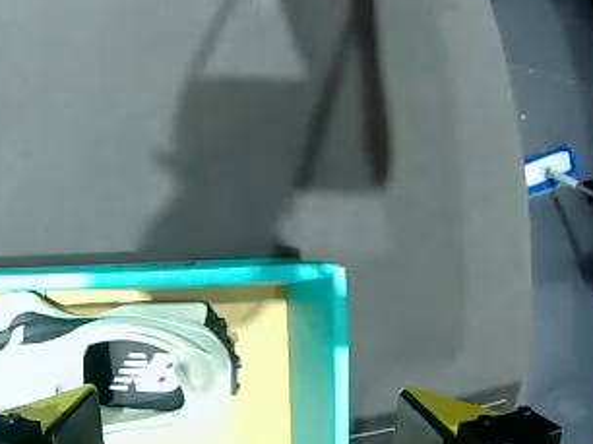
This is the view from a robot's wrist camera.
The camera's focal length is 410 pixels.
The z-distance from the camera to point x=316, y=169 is 367 mm.
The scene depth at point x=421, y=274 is 382 mm.
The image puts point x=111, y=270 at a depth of 205 mm.
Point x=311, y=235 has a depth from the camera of 362 mm.
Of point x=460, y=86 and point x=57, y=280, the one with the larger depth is point x=460, y=86.
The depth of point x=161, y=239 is 335 mm.
